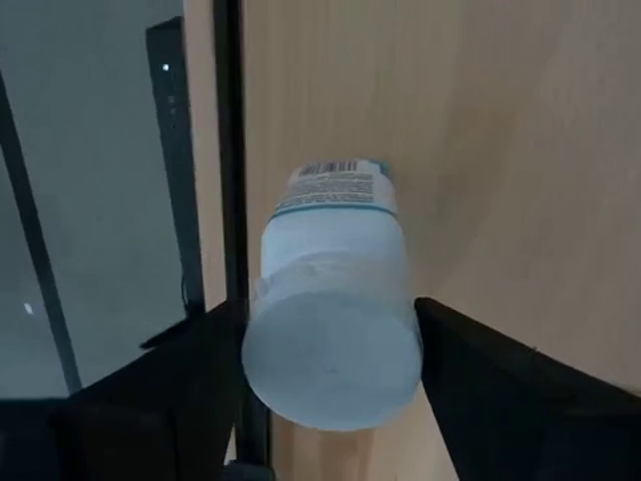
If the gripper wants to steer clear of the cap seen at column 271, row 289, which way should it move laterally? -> right
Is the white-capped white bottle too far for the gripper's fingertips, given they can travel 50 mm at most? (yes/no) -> No.
